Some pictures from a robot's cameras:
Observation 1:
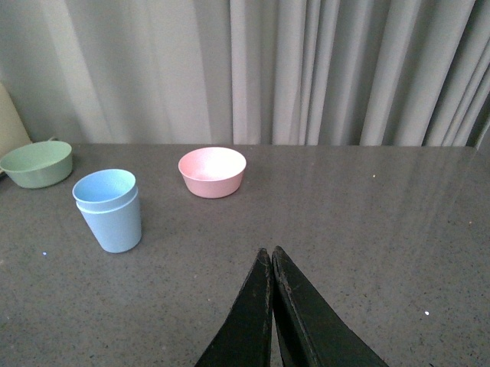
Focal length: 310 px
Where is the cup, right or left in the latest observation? left
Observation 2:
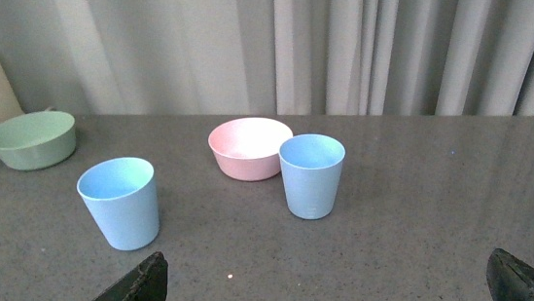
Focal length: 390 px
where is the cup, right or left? left
